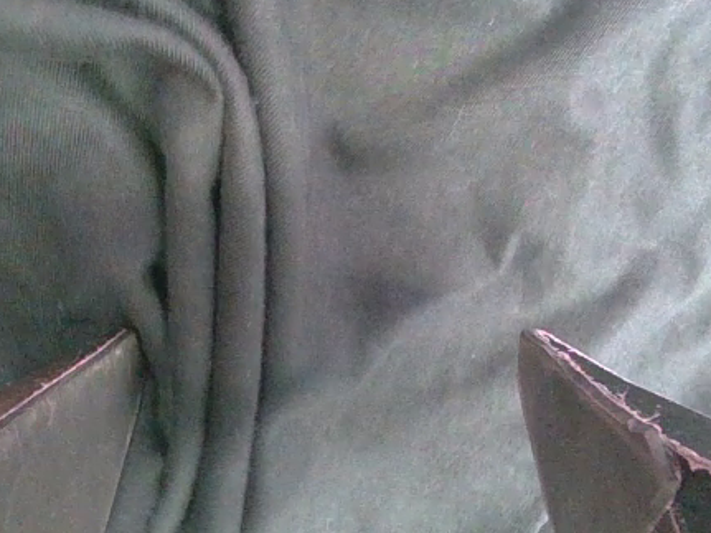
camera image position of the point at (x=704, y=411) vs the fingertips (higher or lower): lower
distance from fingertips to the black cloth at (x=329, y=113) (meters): 0.05
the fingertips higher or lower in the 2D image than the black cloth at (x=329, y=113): lower
